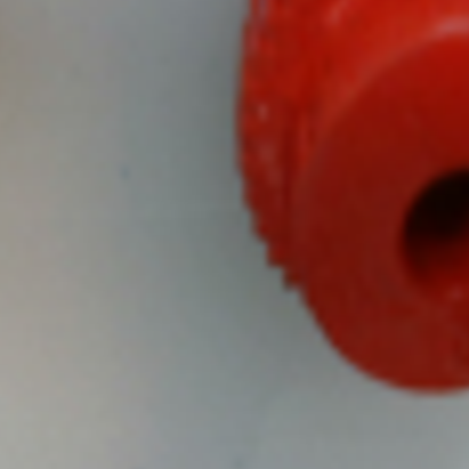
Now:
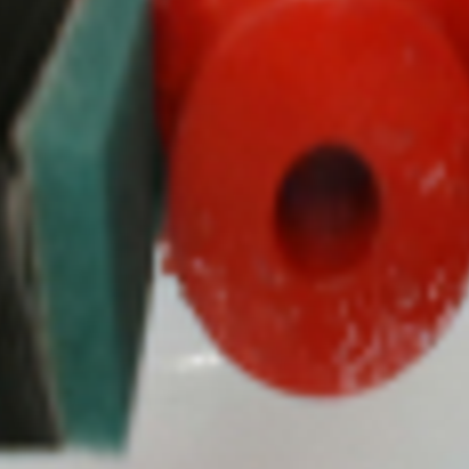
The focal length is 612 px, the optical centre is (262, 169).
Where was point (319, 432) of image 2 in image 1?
out of view
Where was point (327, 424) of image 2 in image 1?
out of view
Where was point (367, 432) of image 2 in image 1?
out of view
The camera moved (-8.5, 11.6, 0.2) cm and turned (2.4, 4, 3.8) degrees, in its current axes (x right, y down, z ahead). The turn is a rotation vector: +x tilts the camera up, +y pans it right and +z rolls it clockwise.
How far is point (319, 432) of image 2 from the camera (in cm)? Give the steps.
Match in image 1: out of view, so can't triangulate
Estimated depth ≈ 40.9 cm
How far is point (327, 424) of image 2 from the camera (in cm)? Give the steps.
Match in image 1: out of view, so can't triangulate
Estimated depth ≈ 40.8 cm
